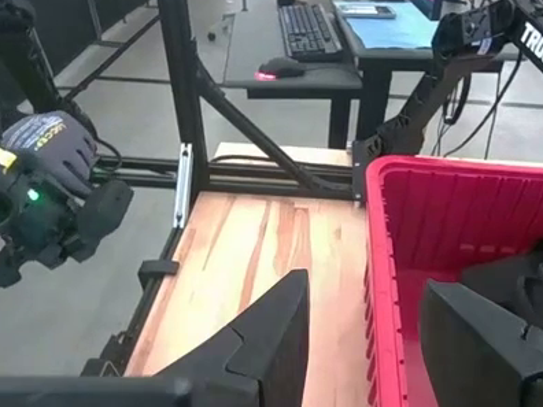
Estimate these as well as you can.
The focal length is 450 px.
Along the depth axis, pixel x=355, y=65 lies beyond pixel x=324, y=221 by 384mm.
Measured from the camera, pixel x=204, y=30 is 3668mm away.
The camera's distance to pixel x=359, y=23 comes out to 1235mm.
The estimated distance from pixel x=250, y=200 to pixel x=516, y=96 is 3022mm.
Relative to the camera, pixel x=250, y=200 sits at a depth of 869mm.
